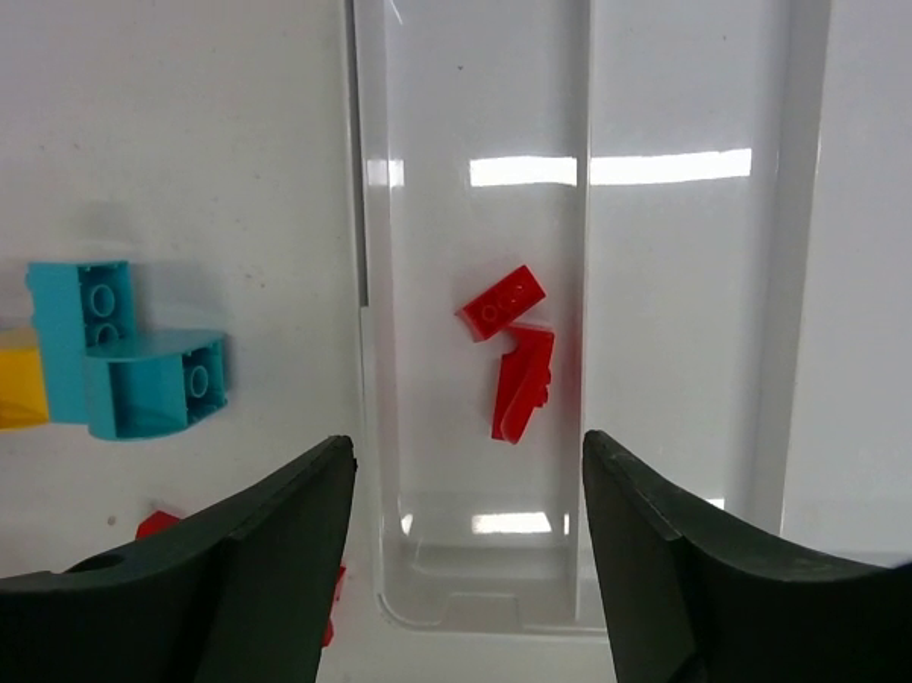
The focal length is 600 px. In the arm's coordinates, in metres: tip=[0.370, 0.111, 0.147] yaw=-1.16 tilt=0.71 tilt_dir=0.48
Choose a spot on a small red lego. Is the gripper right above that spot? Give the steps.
Small red lego: pixel (493, 310)
Spot straight below the gripper: (494, 372)
Error right in the picture ≈ 0.001 m
Error up in the picture ≈ 0.027 m
Picture right, in the arm's axes = (cos(yaw), sin(yaw)) = (cos(-1.16), sin(-1.16)) = (0.399, -0.917)
Picture up, in the arm's axes = (-sin(yaw), cos(yaw)) = (0.917, 0.399)
Move = error right × picture right + error up × picture up = 0.001 × (0.399, -0.917) + 0.027 × (0.917, 0.399) = (0.025, 0.010) m
Target = tip + move = (0.370, 0.111) + (0.025, 0.010) = (0.395, 0.121) m
Distance to move = √(0.025² + 0.010²) = 0.027 m
Lined up (within 0.02 m)? 0.027 ≥ 0.02, so no
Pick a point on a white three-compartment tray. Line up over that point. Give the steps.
White three-compartment tray: pixel (628, 151)
Spot straight below the gripper: (494, 372)
Error right in the picture ≈ 0.054 m
Error up in the picture ≈ 0.090 m
Picture right, in the arm's axes = (cos(yaw), sin(yaw)) = (cos(-1.16), sin(-1.16)) = (0.399, -0.917)
Picture up, in the arm's axes = (-sin(yaw), cos(yaw)) = (0.917, 0.399)
Move = error right × picture right + error up × picture up = 0.054 × (0.399, -0.917) + 0.090 × (0.917, 0.399) = (0.104, -0.014) m
Target = tip + move = (0.370, 0.111) + (0.104, -0.014) = (0.474, 0.097) m
Distance to move = √(0.104² + (-0.014)²) = 0.105 m
Lined up already (within 0.02 m)? 0.105 ≥ 0.02, so no
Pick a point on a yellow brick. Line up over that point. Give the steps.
Yellow brick: pixel (22, 375)
Spot straight below the gripper: (494, 372)
Error right in the picture ≈ -0.180 m
Error up in the picture ≈ 0.007 m
Picture right, in the arm's axes = (cos(yaw), sin(yaw)) = (cos(-1.16), sin(-1.16)) = (0.399, -0.917)
Picture up, in the arm's axes = (-sin(yaw), cos(yaw)) = (0.917, 0.399)
Move = error right × picture right + error up × picture up = -0.180 × (0.399, -0.917) + 0.007 × (0.917, 0.399) = (-0.065, 0.168) m
Target = tip + move = (0.370, 0.111) + (-0.065, 0.168) = (0.305, 0.279) m
Distance to move = √((-0.065)² + 0.168²) = 0.180 m
Lined up already (within 0.02 m)? 0.180 ≥ 0.02, so no
